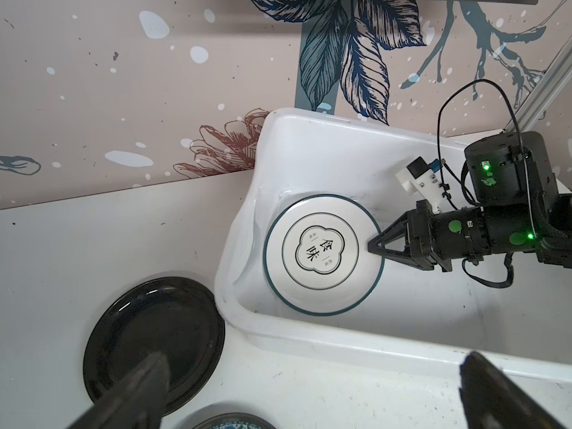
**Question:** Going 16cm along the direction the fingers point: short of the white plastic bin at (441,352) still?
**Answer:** no

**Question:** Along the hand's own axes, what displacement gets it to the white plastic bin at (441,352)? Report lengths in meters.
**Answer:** right by 0.116m, down by 0.146m, forward by 0.115m

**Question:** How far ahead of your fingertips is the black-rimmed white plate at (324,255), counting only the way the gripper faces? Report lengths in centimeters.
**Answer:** about 31.4cm

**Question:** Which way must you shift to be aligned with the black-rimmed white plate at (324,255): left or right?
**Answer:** right

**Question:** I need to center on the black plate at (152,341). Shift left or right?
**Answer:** left

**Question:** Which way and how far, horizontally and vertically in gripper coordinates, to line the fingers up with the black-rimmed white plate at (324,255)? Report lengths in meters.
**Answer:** right by 0.022m, down by 0.195m

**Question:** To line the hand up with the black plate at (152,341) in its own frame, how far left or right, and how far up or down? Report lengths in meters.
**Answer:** left by 0.190m, down by 0.218m

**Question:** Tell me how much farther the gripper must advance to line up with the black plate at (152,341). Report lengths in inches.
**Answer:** about 7.4in

